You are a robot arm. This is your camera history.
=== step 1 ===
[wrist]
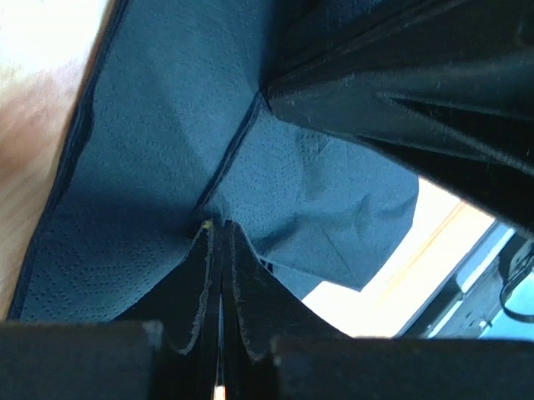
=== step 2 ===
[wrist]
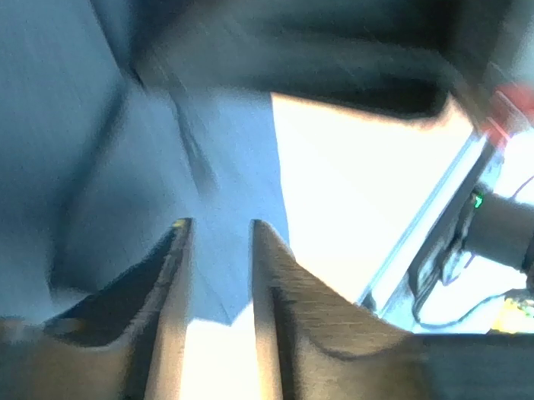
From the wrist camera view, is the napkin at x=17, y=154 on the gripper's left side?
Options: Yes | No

Yes

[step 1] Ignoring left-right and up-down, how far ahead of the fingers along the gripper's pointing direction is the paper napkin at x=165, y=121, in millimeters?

5 mm.

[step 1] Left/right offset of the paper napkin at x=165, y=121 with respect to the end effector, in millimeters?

14 mm to the left.

